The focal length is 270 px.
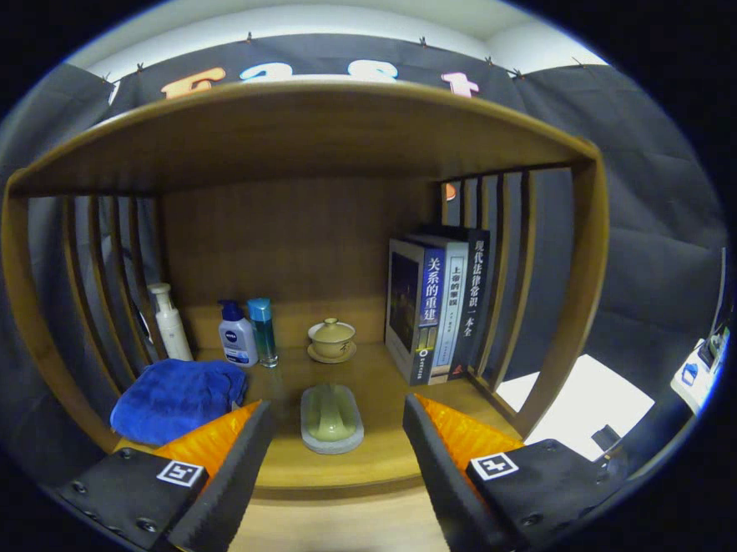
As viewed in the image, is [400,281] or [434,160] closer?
[434,160]

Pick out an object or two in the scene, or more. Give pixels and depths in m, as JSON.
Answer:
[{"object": "wooden counter", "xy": [380, 453], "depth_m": 0.244}, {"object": "pale green lidded dish", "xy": [331, 417], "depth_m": 0.254}]

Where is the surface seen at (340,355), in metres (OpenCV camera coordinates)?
(-0.045, 0.151, 0.434)

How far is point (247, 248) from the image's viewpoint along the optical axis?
436 millimetres

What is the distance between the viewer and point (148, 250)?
0.34 metres

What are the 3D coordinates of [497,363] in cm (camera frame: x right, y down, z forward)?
(17.6, 12.8, 32.0)

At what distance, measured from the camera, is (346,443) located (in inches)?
9.49

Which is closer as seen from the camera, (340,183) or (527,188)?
(527,188)

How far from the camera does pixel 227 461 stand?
0.07 metres

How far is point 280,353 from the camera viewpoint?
472 millimetres

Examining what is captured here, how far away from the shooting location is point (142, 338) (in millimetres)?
295

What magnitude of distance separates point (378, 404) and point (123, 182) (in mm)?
470

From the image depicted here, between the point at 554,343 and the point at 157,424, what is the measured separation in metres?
0.43

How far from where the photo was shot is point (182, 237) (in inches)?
15.81

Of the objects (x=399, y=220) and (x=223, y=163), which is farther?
(x=399, y=220)

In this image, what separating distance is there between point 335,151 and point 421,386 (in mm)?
378

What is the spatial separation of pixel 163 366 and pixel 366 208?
43.8cm

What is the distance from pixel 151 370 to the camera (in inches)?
10.52
